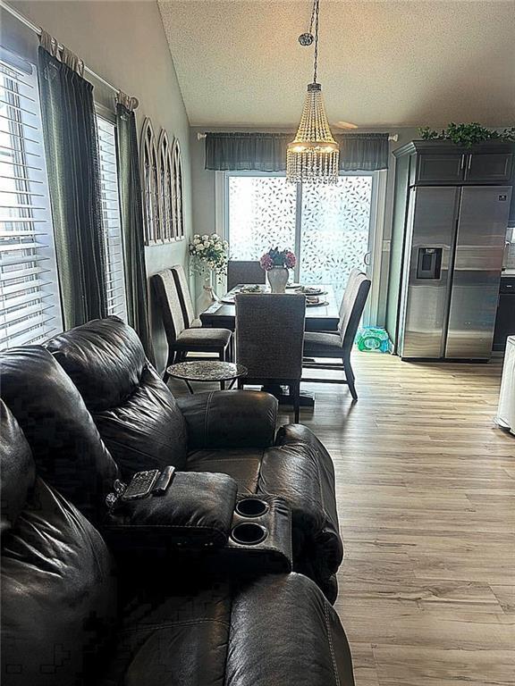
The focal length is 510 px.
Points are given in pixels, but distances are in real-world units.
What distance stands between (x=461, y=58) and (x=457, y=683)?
5.00m

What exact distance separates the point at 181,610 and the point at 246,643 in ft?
0.71

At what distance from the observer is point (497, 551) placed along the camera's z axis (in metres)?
2.32

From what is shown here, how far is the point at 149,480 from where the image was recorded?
1.60 meters

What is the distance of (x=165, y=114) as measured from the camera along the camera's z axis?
15.2 feet

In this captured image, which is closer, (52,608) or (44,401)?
(52,608)

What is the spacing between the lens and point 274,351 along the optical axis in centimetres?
354

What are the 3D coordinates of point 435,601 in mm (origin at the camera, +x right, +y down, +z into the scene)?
(704, 1022, 2012)

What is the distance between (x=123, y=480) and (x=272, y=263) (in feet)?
8.57

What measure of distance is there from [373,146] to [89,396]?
488cm

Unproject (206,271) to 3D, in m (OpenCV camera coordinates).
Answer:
(-0.61, -0.85, 6.12)

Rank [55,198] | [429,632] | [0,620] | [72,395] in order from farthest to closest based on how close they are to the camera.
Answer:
[55,198]
[429,632]
[72,395]
[0,620]

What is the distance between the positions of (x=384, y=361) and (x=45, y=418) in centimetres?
452

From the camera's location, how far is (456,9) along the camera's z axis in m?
4.27

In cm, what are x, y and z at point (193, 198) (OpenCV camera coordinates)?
(-76, -172, 608)

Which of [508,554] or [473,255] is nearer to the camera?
[508,554]

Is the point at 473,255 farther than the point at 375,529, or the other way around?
the point at 473,255

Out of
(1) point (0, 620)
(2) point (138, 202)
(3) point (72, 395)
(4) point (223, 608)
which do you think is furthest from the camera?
(2) point (138, 202)

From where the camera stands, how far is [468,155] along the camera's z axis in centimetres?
491

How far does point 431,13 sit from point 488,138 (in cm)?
124

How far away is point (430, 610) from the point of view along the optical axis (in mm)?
1966

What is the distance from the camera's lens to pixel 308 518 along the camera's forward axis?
172cm

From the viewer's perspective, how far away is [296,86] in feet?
16.8
